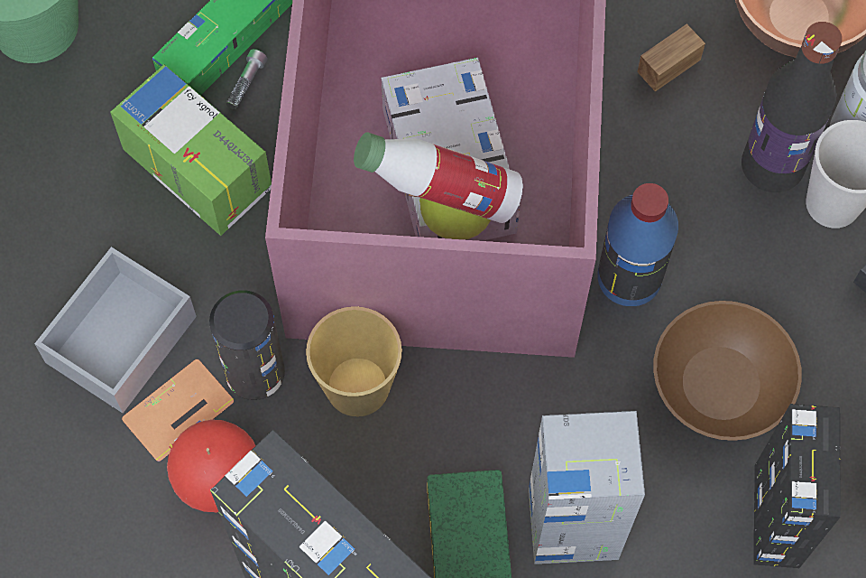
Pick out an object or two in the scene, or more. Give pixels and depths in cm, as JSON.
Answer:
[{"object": "card", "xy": [177, 408], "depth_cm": 158.4}, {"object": "bolt", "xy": [246, 77], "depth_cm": 169.6}]

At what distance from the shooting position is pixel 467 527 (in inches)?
59.14

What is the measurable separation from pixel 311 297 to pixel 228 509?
0.305m

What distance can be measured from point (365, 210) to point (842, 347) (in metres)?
0.450

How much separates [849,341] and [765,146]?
19.1 cm

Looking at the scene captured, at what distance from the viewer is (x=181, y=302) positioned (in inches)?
61.88

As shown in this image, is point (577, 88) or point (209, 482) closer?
point (209, 482)

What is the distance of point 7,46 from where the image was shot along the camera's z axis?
168.0cm

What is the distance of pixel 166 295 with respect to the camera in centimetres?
160.2

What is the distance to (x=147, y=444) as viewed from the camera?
1571 mm

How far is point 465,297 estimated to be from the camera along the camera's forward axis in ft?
4.895

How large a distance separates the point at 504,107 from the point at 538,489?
41.8 cm

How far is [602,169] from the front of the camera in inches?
65.99

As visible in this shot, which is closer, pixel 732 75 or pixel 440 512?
pixel 440 512

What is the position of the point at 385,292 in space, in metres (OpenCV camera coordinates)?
(-0.040, 0.003, 1.493)

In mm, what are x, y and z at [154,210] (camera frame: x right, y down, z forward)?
(-258, -72, 1658)

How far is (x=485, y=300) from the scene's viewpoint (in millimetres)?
1495
